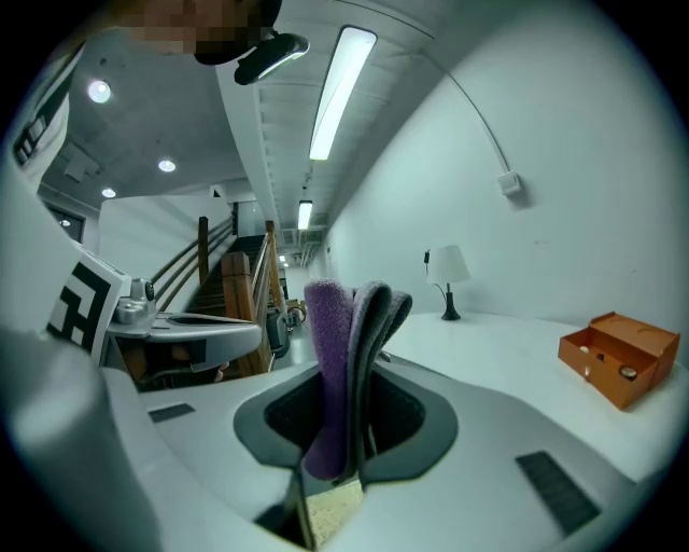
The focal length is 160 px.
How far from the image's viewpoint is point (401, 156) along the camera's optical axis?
3.477 feet

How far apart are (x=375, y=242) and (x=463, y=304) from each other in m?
1.102

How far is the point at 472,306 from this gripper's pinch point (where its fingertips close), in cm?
93.4

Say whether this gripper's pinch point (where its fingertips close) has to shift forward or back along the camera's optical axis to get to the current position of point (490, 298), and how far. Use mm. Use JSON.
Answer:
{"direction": "forward", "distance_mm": 531}

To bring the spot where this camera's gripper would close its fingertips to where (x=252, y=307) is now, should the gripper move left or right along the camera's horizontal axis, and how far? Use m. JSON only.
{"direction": "left", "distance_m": 0.626}

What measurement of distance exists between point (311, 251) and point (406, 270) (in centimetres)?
416.8

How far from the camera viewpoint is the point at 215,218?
316.3cm

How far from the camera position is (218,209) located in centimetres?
326.5

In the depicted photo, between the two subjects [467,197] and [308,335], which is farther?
[308,335]

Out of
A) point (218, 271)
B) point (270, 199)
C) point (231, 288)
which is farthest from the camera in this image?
point (218, 271)

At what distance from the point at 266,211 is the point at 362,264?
1926mm

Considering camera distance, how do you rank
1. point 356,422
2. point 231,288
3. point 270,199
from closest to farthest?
1. point 356,422
2. point 231,288
3. point 270,199

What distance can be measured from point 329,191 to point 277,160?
111.4cm

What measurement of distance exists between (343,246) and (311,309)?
270.0cm

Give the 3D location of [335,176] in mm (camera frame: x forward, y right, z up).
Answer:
(2199, -160, 1556)

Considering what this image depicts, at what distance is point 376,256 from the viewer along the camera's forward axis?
1.700 m

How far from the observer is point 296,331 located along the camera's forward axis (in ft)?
11.606

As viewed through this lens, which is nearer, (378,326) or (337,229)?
(378,326)

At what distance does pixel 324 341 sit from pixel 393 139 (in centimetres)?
161.2

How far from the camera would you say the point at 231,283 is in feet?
3.029

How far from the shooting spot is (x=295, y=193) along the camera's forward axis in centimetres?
250.5

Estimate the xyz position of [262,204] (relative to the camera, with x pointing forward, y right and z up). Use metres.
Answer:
(2.274, -1.321, 1.198)

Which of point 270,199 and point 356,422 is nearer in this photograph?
point 356,422

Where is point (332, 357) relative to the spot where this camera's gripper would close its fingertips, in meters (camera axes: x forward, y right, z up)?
(-0.025, 0.000, 0.012)

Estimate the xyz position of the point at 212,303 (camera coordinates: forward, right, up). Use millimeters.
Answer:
(2083, -2042, -354)

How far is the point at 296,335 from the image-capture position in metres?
3.225

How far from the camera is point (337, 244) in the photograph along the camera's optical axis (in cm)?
306.6
